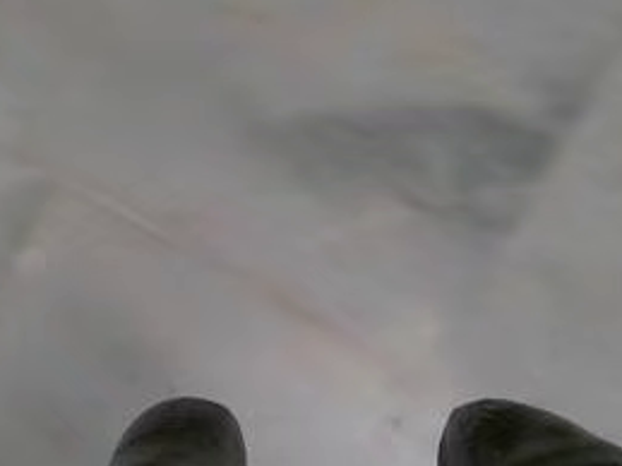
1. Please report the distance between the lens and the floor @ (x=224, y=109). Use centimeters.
Maybe 67.7 cm.
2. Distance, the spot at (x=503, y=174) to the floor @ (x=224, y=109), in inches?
approx 7.5 in
